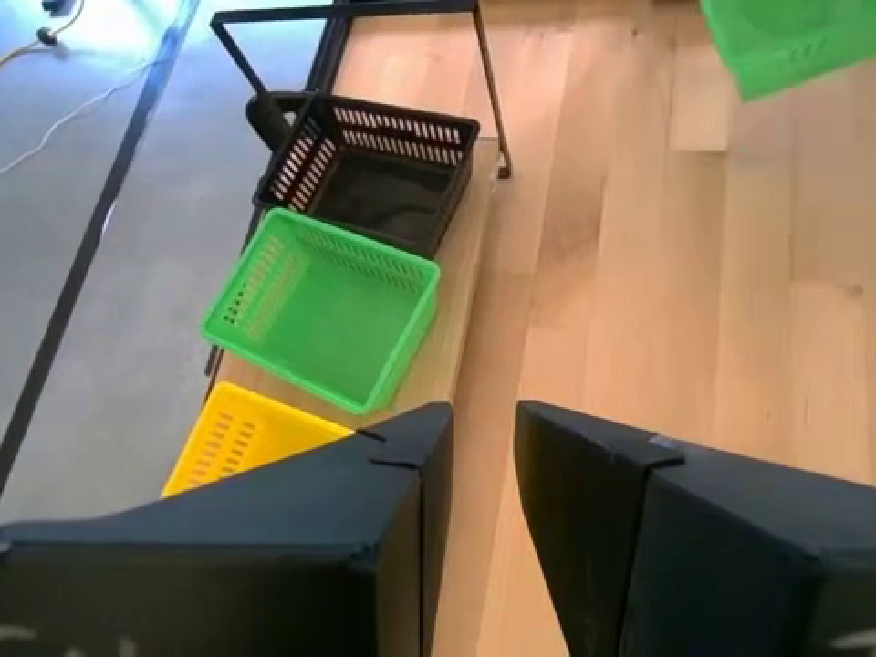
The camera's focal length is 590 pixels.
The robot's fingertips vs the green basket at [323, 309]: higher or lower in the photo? lower
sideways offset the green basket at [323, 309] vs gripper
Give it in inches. left by 3.8 inches
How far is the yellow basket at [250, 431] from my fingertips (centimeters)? 37.1 centimeters
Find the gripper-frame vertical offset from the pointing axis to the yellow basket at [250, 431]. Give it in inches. down by 6.5 inches
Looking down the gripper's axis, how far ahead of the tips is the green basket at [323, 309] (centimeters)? 36.9 centimeters
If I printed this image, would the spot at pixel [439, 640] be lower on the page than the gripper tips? yes
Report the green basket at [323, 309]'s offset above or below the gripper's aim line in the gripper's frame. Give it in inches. down by 3.6 inches
